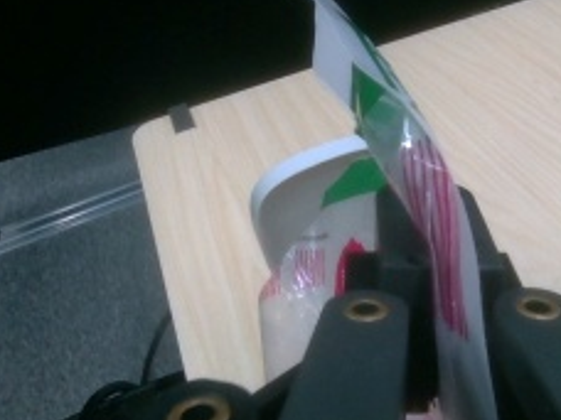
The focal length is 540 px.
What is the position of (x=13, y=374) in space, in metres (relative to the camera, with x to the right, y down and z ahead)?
(-0.494, 0.309, 1.119)

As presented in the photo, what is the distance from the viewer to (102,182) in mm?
1456

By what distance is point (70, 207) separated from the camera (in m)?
1.411

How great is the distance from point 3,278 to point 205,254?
1021 mm

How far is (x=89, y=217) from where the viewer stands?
4.519 ft

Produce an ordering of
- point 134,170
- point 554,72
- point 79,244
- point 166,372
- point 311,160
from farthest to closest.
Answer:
point 134,170
point 79,244
point 166,372
point 554,72
point 311,160

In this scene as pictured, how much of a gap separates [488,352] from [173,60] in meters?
1.195

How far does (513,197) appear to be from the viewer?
1.338 feet

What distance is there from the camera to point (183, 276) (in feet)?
1.398

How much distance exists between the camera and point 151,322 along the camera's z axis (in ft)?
3.709

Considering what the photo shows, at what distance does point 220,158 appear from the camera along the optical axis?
512 mm

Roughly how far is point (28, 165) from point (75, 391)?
743mm

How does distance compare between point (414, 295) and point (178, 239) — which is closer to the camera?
point (414, 295)

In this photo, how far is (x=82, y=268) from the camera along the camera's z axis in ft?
4.158

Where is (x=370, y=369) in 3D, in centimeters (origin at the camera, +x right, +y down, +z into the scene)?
(1.0, 1.8, 6.1)

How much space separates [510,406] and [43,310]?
1265 mm

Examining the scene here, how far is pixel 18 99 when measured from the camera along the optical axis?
1.188 meters

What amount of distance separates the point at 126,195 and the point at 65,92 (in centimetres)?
30.4

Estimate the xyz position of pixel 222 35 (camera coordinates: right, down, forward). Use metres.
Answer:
(-0.120, -0.377, 1.166)

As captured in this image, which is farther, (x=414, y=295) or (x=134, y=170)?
(x=134, y=170)

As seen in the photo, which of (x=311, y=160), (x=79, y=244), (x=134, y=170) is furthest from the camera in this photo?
(x=134, y=170)

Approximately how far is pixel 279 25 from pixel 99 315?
2.350 feet

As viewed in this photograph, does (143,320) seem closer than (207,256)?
No
